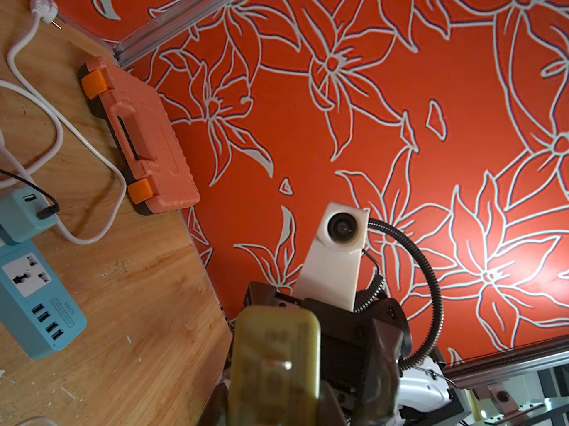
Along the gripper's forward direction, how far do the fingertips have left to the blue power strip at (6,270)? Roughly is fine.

6 in.

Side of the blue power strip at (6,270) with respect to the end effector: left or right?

Left.

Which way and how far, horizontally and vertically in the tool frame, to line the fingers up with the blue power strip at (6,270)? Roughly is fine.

10 in to the left and 2 in down.

